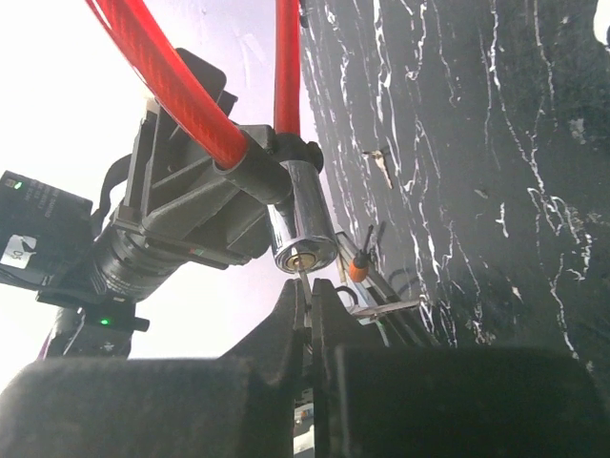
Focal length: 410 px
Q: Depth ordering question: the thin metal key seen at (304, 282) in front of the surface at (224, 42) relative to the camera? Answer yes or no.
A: yes
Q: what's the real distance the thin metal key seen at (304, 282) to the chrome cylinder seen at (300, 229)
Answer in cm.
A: 2.5
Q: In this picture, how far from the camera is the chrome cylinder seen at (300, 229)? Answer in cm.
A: 15.0
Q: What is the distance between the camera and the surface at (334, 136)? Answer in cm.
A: 52.6
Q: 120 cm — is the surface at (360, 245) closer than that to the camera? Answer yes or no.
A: yes
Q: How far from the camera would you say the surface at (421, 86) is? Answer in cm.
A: 23.1
